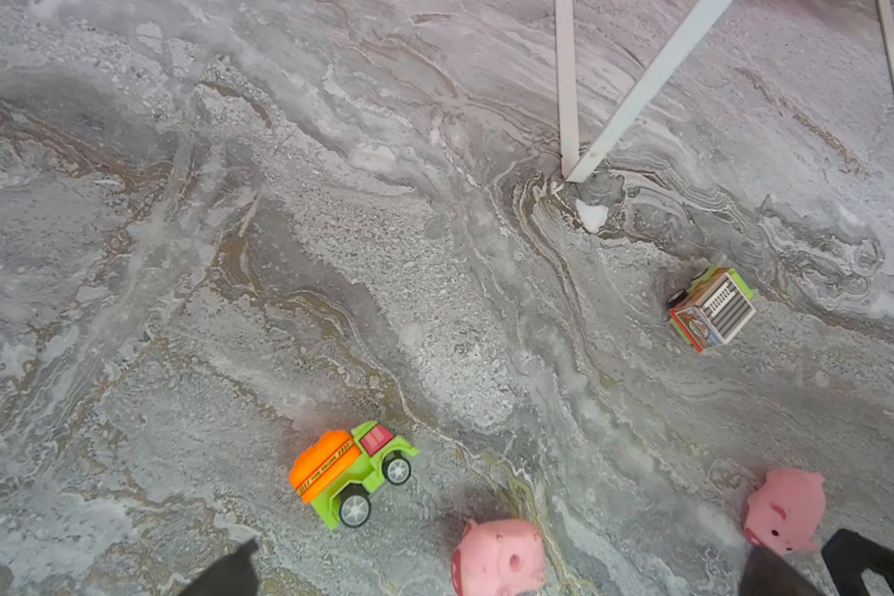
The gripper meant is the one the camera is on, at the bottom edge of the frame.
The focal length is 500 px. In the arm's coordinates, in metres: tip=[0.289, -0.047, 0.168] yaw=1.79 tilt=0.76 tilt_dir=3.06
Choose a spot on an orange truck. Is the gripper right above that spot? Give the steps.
Orange truck: pixel (347, 467)
Going straight down, the gripper lands at: (411, 485)
Offset right in the image ≈ -0.030 m
Offset up in the image ≈ 0.010 m
Image right, in the arm's axes = (cos(yaw), sin(yaw)) = (cos(1.79), sin(1.79)) = (-0.217, 0.976)
Image up, in the arm's axes = (-sin(yaw), cos(yaw)) = (-0.976, -0.217)
Move = offset right × image right + offset up × image up = -0.030 × (-0.217, 0.976) + 0.010 × (-0.976, -0.217) = (-0.003, -0.031) m
Target = tip + move = (0.289, -0.047) + (-0.003, -0.031) = (0.286, -0.078) m
Distance to move = √((-0.003)² + (-0.031)²) = 0.031 m
Lined up (within 0.02 m)? 0.031 ≥ 0.02, so no
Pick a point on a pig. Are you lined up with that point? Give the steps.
Pig: pixel (496, 569)
Going straight down, the gripper lands at: (411, 485)
Offset right in the image ≈ 0.035 m
Offset up in the image ≈ -0.030 m
Image right, in the arm's axes = (cos(yaw), sin(yaw)) = (cos(1.79), sin(1.79)) = (-0.217, 0.976)
Image up, in the arm's axes = (-sin(yaw), cos(yaw)) = (-0.976, -0.217)
Move = offset right × image right + offset up × image up = 0.035 × (-0.217, 0.976) + (-0.030) × (-0.976, -0.217) = (0.022, 0.041) m
Target = tip + move = (0.289, -0.047) + (0.022, 0.041) = (0.311, -0.006) m
Distance to move = √(0.022² + 0.041²) = 0.047 m
Lined up (within 0.02 m)? 0.047 ≥ 0.02, so no
